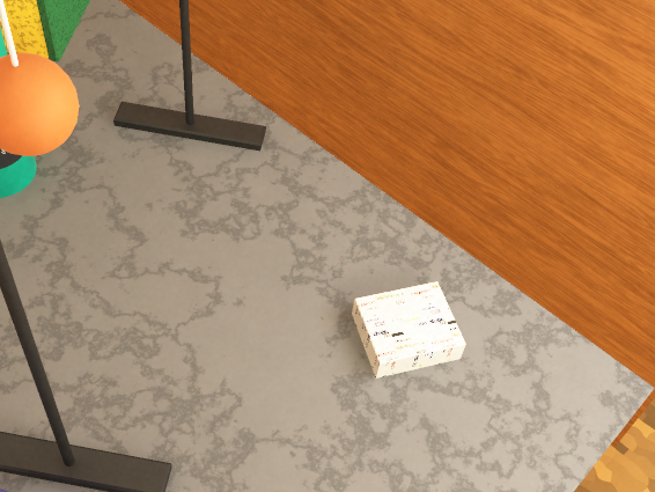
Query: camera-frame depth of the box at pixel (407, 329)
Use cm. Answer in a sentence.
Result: The distance between the lens and the box at pixel (407, 329) is 80.2 cm.
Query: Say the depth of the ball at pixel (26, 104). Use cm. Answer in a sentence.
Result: The camera depth at the ball at pixel (26, 104) is 47.1 cm.
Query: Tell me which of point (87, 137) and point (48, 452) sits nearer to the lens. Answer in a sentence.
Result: For point (87, 137) versus point (48, 452), closer to the camera is point (48, 452).
